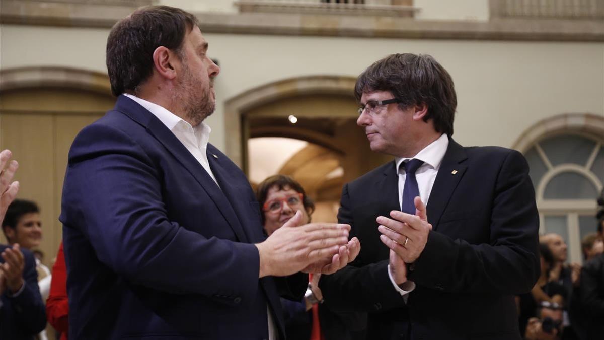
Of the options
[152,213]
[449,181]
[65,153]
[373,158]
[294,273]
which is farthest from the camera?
[373,158]

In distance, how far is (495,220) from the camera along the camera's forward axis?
7.79ft

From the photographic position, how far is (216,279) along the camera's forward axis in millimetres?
1729

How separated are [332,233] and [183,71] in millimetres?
661

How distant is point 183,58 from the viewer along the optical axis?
215 cm

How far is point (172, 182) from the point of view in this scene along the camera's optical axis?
189cm

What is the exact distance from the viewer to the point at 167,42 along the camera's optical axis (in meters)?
2.11

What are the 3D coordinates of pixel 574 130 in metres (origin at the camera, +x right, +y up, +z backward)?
(3.52, 0.51, -9.67)

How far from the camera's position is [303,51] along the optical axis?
8.84 meters

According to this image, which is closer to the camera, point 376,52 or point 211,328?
point 211,328

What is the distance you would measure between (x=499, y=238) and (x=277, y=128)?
10.5 metres

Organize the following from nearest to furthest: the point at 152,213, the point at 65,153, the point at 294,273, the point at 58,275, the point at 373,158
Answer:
the point at 152,213 → the point at 294,273 → the point at 58,275 → the point at 65,153 → the point at 373,158

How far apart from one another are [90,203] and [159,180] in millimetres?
206

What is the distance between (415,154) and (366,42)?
254 inches

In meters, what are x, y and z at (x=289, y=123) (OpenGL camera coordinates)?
(-0.21, 0.78, -12.48)

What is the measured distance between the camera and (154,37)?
2.10m

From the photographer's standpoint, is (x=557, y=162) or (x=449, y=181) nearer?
(x=449, y=181)

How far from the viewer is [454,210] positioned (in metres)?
2.43

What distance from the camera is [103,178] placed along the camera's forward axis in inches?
68.9

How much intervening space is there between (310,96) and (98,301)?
24.5 ft

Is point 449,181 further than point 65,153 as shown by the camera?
No

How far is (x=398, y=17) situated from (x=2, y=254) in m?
6.34

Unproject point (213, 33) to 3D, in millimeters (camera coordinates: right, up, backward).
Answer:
(-1017, 1561, -8570)
